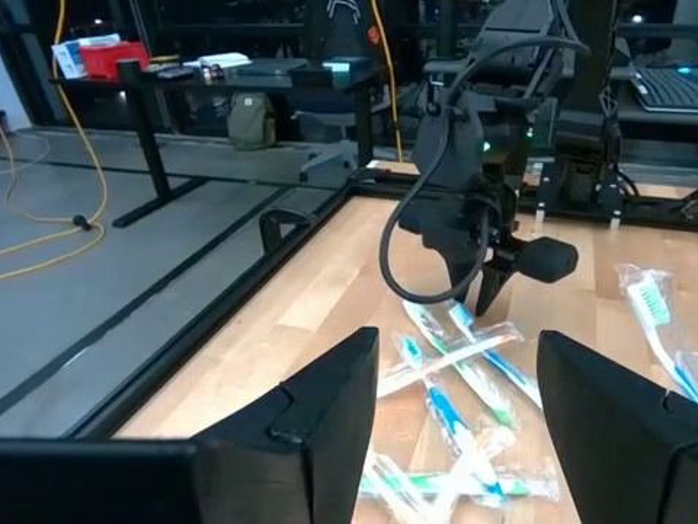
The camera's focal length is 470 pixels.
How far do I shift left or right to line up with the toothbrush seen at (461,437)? 2.8 centimetres to the right.
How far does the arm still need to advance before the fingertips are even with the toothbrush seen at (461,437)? 21.1 centimetres.
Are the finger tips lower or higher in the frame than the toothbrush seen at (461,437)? Higher.
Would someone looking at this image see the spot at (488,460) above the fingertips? No.
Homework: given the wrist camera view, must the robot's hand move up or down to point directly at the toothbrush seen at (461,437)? Down.
